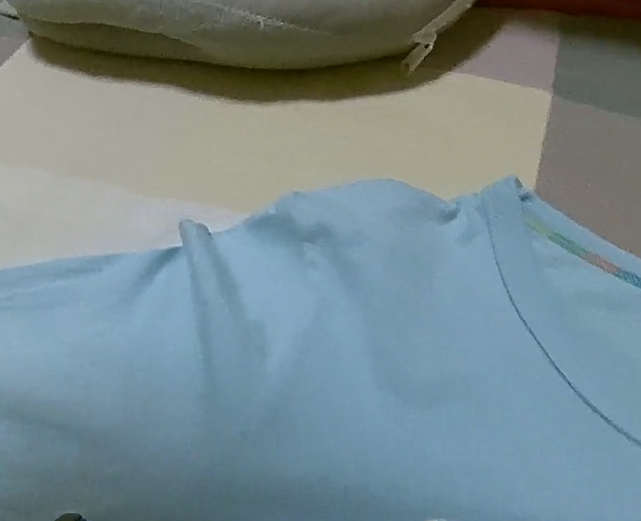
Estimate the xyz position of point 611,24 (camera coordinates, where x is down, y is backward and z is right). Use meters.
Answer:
(-0.159, -0.345, 0.188)

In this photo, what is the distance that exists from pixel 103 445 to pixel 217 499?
0.046 m

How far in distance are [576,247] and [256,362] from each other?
132mm

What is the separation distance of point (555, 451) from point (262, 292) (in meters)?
0.118

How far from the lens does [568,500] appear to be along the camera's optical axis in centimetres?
17.1

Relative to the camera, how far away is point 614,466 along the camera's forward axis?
17.7cm

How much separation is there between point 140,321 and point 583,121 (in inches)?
8.96

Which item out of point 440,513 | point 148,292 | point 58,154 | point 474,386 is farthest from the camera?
point 58,154

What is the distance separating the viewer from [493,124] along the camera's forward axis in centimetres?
28.2

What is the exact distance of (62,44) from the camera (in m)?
0.364

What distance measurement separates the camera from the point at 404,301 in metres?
0.221

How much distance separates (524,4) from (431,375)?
10.54 inches

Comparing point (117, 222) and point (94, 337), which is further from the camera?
point (117, 222)

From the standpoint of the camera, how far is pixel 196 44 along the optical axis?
0.945ft

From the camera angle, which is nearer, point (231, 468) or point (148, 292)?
point (231, 468)

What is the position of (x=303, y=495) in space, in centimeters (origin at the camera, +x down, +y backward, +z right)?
(7.2, -17.9, -0.5)

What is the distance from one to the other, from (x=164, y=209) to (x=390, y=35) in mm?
130

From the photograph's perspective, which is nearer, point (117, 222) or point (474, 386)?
point (474, 386)

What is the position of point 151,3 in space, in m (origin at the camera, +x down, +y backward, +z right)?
(-0.131, -0.280, -0.079)

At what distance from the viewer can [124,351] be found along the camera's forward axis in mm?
216

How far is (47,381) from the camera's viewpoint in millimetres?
209

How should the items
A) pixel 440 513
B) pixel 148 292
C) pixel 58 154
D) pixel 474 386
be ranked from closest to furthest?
1. pixel 440 513
2. pixel 474 386
3. pixel 148 292
4. pixel 58 154

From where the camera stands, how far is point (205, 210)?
10.16 inches
